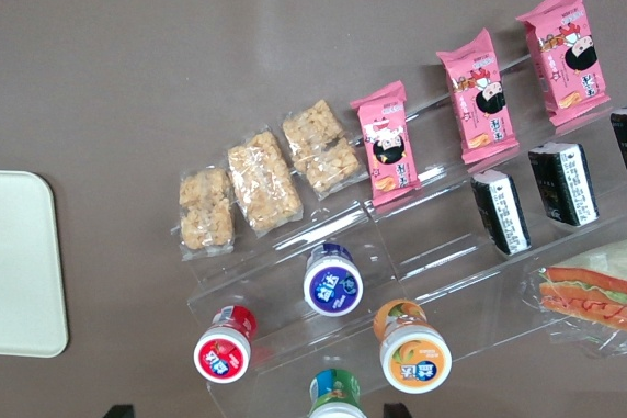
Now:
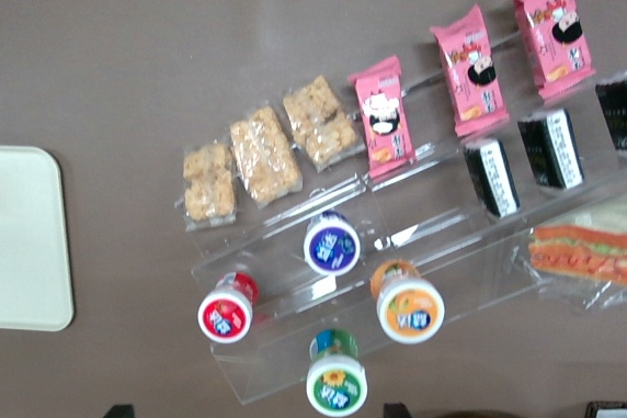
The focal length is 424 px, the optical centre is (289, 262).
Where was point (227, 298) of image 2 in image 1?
[224, 339]
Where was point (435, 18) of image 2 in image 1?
[442, 39]
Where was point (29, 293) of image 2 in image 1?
[22, 319]
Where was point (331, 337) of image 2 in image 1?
[332, 378]
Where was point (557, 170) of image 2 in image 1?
[570, 206]
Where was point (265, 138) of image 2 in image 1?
[264, 165]
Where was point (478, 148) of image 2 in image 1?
[487, 183]
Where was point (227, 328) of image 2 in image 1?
[224, 368]
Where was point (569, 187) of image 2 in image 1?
[583, 223]
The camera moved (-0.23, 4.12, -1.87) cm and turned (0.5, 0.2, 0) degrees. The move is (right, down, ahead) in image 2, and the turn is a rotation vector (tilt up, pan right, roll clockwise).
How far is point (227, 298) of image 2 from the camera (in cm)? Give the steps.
Same point in image 1: (224, 339)
Lens distortion: small
Without the rotation = (224, 339) rotated by (-0.5, -0.2, 0) degrees = (222, 343)
Parallax in y = 343 − 298 = 45 px
Pixels from centre = 343 − 262 = 81 px
Depth = (focal length × move down − pixels from centre × move ahead) / parallax = (424 × 4.12 − 81 × (-1.87)) / 45 = (1746.88 − (-151.47)) / 45 = 1898.35 / 45 = 42.2 cm
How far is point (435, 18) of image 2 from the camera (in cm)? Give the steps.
Same point in image 1: (442, 39)
Lens distortion: small
Without the rotation = (442, 39) rotated by (-0.5, -0.2, 0) degrees = (440, 44)
Parallax in y = 44 − 18 = 26 px
Pixels from centre = 44 − 262 = -218 px
Depth = (focal length × move down − pixels from centre × move ahead) / parallax = (424 × 4.12 − (-218) × (-1.87)) / 26 = (1746.88 − 407.66) / 26 = 1339.22 / 26 = 51.5 cm
